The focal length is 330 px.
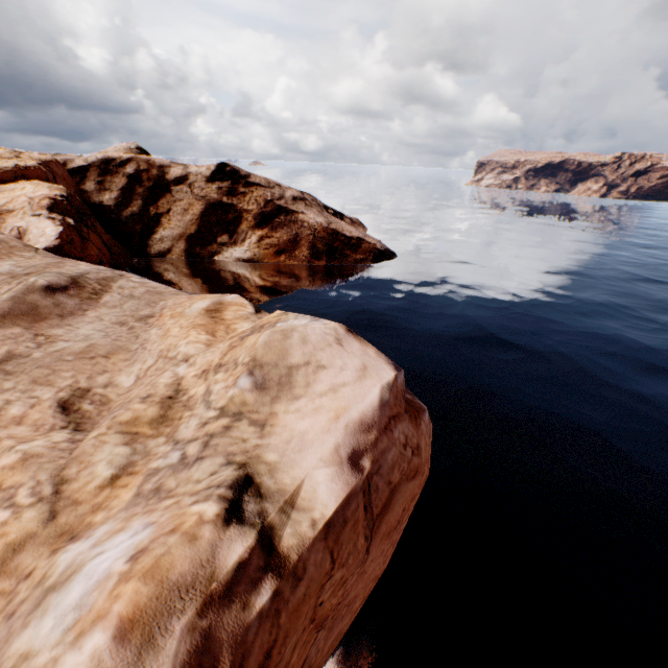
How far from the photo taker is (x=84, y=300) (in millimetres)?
8781

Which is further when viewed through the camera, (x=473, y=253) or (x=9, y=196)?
(x=473, y=253)

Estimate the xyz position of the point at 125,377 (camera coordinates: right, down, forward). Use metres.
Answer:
(-4.49, 0.93, 7.20)

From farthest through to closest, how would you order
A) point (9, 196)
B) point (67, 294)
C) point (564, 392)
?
point (9, 196) > point (564, 392) > point (67, 294)

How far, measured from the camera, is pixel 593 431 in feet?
51.3

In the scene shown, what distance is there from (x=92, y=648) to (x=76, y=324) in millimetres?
7657

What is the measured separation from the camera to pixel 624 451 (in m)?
14.6

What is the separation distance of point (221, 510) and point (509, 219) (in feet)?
268

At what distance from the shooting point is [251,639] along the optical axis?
3.02 m

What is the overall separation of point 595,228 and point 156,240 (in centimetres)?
7755

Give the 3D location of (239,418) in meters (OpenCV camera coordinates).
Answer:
(-1.49, 1.33, 5.27)

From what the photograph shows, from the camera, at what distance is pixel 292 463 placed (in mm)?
4613

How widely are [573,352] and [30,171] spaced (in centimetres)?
4500

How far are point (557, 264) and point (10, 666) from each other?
5002 cm

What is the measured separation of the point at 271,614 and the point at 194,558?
918 mm

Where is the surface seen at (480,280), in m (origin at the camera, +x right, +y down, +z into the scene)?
(15.18, -5.56, 34.56)

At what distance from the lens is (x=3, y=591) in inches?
141

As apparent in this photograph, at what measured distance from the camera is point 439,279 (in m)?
34.3

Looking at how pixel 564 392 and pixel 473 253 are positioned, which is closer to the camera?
pixel 564 392

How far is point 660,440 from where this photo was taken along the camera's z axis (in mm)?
15297

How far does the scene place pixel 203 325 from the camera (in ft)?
27.0

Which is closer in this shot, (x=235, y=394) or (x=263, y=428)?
(x=263, y=428)

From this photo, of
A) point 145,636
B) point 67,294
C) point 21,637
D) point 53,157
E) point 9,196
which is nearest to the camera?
point 145,636
